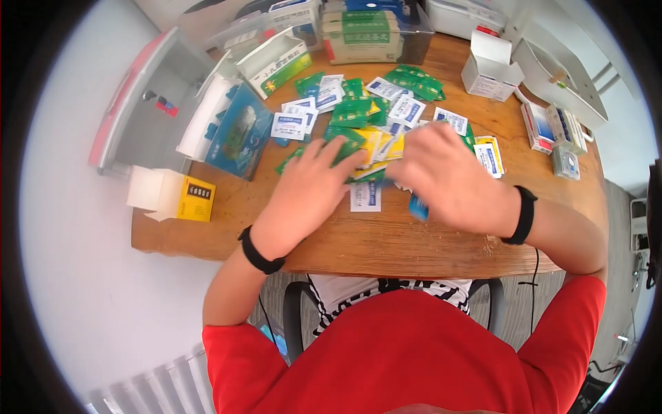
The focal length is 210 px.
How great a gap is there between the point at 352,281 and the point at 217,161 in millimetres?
419

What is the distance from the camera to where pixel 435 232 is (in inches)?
13.00

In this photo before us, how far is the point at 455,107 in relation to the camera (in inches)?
13.63

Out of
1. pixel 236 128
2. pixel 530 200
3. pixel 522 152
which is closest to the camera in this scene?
pixel 530 200

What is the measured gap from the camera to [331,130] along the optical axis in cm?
35.4

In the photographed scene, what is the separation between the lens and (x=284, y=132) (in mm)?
368

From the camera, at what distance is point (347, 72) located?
0.389m

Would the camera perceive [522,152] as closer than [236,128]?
No

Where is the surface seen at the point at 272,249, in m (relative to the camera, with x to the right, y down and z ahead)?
(-0.086, 0.046, 0.253)

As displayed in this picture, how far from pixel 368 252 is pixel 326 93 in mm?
302

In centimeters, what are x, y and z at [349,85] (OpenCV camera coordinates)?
(1.6, -24.4, 35.2)

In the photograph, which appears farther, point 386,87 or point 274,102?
point 274,102

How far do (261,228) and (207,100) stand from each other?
0.217 m

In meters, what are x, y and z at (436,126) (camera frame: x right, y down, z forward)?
(0.100, -0.091, 0.194)

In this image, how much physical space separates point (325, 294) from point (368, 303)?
12.4cm

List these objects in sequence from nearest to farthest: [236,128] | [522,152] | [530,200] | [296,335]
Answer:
[530,200] → [236,128] → [522,152] → [296,335]

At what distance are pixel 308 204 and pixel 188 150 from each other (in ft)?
0.670

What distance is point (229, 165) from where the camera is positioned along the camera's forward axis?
306 millimetres

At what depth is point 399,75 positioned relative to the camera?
14.04 inches

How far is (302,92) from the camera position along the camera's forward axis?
38.2 cm

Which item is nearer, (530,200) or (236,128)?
(530,200)

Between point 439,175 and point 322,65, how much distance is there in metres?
0.393

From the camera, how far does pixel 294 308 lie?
0.487 meters
